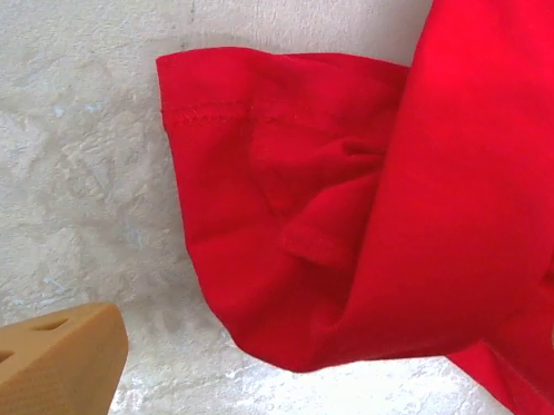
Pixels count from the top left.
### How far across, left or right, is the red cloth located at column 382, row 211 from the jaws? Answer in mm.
12 millimeters right

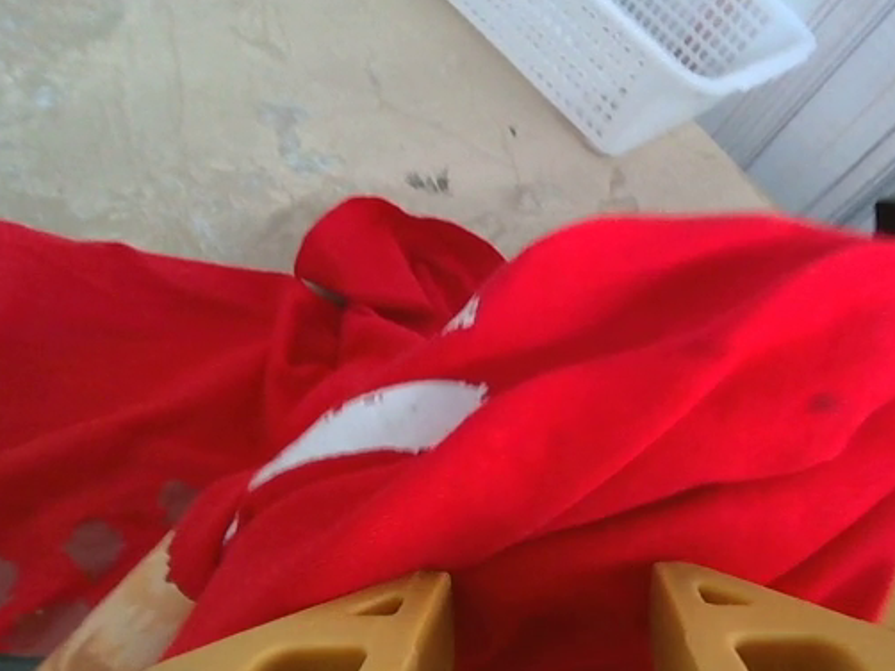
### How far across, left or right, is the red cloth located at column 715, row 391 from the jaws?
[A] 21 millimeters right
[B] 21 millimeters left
A

